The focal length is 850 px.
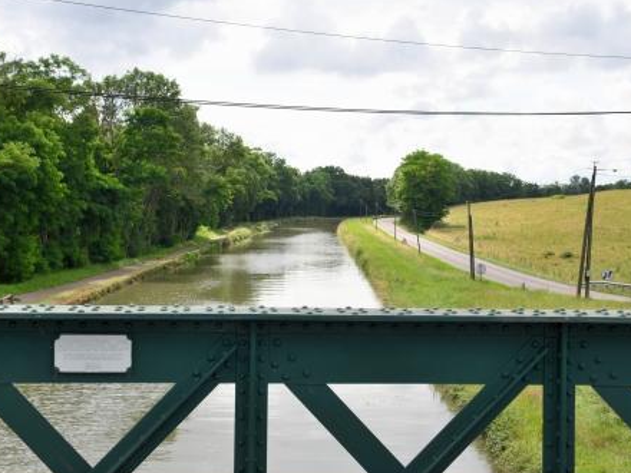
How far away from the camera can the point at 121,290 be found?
4202cm

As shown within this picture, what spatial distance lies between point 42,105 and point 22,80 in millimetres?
1530

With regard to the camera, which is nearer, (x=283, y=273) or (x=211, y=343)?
(x=211, y=343)

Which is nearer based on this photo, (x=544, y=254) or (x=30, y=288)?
(x=30, y=288)

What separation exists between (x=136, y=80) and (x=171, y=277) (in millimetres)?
19726

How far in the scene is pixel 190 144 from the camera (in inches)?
2596

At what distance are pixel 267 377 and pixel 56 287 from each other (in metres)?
35.6

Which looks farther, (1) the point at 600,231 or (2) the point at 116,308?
(1) the point at 600,231

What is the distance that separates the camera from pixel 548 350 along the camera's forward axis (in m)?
4.92

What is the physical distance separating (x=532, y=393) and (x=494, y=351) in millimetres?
13465

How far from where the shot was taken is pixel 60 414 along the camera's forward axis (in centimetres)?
1791

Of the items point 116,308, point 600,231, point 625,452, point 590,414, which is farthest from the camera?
point 600,231

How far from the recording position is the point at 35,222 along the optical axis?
124 ft

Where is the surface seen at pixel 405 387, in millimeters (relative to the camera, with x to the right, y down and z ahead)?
(2254, 3816, 21748)

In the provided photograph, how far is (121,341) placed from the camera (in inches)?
182

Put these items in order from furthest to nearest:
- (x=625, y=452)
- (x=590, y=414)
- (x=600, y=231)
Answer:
(x=600, y=231) > (x=590, y=414) > (x=625, y=452)

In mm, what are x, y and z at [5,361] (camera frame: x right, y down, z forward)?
(-1720, 696, 4661)

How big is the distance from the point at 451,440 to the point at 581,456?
919 centimetres

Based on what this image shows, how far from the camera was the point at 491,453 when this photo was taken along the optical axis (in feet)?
49.5

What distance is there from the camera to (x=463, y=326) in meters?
4.84

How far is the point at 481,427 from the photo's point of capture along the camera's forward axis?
4.79 meters

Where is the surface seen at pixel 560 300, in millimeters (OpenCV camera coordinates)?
(9584, 2491, 33944)

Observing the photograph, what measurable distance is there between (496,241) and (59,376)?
76.4 m
